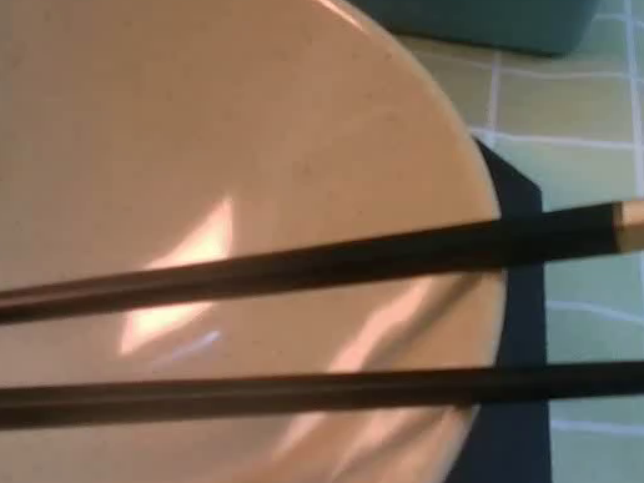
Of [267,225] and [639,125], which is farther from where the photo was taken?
[639,125]

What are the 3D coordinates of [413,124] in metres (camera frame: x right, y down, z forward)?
(0.019, -0.024, 0.236)

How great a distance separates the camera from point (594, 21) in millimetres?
415

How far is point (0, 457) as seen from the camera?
256mm

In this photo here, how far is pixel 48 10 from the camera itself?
272mm

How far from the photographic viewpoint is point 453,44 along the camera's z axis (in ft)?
1.310

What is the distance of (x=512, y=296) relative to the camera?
0.260 meters

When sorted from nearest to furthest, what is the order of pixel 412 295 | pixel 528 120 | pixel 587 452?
pixel 412 295 < pixel 587 452 < pixel 528 120

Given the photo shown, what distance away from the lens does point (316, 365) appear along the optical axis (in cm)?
24.4

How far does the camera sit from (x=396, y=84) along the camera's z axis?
24.2 cm

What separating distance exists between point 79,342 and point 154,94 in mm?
61

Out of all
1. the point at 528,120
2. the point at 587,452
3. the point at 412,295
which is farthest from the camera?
the point at 528,120

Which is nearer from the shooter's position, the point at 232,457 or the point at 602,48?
the point at 232,457

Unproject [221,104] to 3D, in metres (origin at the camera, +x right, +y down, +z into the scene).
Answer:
(-0.023, -0.032, 0.272)

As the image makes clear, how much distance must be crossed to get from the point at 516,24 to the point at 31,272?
0.191 meters

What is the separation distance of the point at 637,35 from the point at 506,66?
0.187 ft

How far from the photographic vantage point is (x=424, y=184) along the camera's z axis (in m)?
0.228

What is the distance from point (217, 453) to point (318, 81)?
0.084 m

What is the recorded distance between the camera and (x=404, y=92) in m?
0.240

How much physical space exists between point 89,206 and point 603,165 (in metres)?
0.159

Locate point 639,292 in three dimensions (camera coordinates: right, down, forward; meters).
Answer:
(0.088, 0.014, 0.307)

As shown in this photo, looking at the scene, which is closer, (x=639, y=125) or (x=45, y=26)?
(x=45, y=26)
